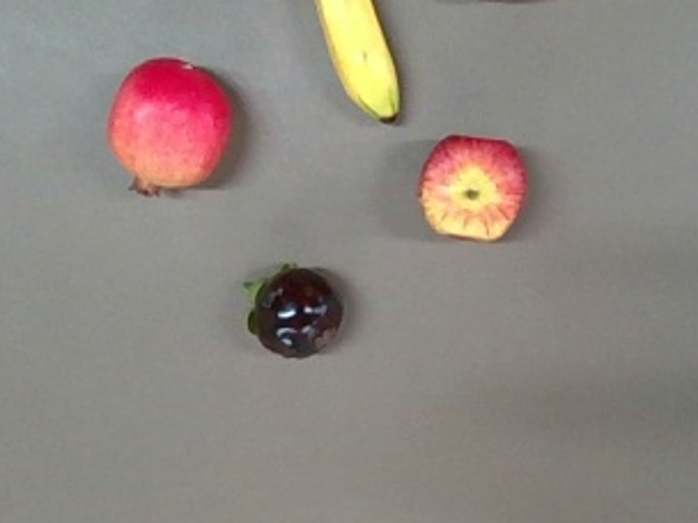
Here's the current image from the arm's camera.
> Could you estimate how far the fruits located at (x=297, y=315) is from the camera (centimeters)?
59 cm
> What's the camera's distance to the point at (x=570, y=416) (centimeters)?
63 cm
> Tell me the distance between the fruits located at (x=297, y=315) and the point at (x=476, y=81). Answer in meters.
0.20 m
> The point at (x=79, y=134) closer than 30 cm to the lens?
no
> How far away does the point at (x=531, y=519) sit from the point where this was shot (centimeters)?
64 cm
